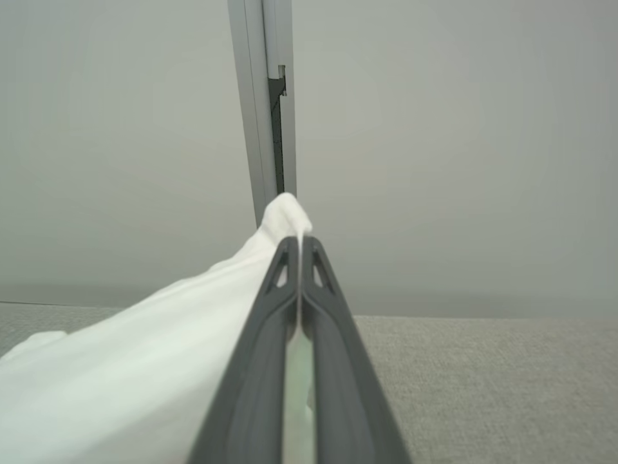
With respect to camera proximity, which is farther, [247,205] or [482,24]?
[247,205]

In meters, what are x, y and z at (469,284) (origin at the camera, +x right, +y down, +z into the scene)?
(0.255, 0.083, 0.508)

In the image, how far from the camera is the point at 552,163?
1.318ft

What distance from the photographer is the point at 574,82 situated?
1.161 ft

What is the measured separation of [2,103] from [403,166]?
54.1 cm

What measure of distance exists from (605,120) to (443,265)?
267 mm

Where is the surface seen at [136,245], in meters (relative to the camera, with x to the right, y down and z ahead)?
(-0.277, 0.021, 0.499)

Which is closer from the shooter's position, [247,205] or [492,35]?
[492,35]

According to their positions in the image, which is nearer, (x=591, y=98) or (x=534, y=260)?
(x=591, y=98)

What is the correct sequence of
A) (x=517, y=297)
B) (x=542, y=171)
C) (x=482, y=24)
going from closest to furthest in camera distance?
(x=482, y=24)
(x=542, y=171)
(x=517, y=297)

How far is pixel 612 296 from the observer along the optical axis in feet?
1.621

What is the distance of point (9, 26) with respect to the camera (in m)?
0.351

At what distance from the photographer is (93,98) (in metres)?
0.390

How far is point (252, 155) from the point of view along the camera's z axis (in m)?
0.421

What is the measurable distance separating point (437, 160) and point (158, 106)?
363 mm

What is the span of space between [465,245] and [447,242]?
0.089 ft

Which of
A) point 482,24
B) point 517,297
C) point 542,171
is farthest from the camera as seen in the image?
point 517,297

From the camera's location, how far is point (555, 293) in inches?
19.74

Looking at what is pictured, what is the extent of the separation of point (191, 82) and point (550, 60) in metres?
0.413

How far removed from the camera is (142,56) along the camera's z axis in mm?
365

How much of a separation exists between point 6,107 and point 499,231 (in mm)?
699

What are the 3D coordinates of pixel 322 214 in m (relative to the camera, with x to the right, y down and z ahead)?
(0.018, -0.026, 0.466)

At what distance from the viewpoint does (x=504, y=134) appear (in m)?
0.390
